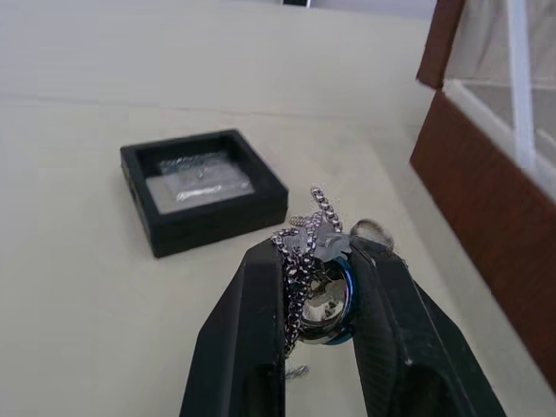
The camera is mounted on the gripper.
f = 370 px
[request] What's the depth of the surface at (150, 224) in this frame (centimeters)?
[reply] Its depth is about 15.7 centimeters.
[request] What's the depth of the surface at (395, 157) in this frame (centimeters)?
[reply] Its depth is about 25.7 centimeters.
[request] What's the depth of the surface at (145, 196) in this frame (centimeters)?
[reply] Its depth is about 17.0 centimeters.
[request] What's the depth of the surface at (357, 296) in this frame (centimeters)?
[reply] Its depth is about 8.1 centimeters.
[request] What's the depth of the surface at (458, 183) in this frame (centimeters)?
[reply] Its depth is about 19.7 centimeters.
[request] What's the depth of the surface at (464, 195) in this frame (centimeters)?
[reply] Its depth is about 19.2 centimeters.
